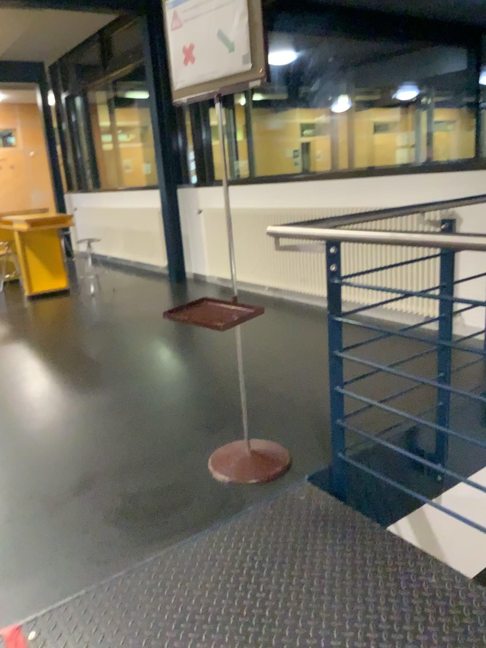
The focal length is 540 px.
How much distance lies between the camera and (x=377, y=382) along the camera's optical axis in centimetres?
263

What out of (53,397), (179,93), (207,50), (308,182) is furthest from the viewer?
(308,182)

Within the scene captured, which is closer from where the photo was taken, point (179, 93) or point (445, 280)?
point (445, 280)

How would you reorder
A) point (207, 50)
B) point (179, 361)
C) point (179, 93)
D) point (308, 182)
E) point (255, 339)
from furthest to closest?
1. point (308, 182)
2. point (255, 339)
3. point (179, 361)
4. point (179, 93)
5. point (207, 50)

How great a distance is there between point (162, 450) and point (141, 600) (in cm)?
91

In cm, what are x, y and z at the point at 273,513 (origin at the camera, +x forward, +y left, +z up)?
(195, -11, -71)

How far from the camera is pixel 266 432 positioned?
2.56 metres

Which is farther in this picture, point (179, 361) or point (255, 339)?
point (255, 339)

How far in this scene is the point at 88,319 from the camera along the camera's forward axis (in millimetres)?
4918

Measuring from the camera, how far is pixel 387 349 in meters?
2.92

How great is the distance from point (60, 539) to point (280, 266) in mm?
3409

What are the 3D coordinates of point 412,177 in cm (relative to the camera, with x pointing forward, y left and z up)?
(380, -120, 98)

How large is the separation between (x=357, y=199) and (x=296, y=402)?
2.06 meters

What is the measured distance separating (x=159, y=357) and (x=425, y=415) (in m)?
2.00

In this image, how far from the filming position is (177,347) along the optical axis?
3.96 m

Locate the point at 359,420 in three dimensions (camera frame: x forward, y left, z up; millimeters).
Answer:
(2480, -538, -473)

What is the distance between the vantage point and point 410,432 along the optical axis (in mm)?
2404

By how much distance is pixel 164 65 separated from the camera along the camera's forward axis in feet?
6.79

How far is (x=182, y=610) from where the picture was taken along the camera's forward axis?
1.53 m

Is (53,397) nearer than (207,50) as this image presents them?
No

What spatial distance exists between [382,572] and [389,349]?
1469 mm

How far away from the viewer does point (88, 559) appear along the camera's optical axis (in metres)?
1.77

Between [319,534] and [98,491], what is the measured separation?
901 mm
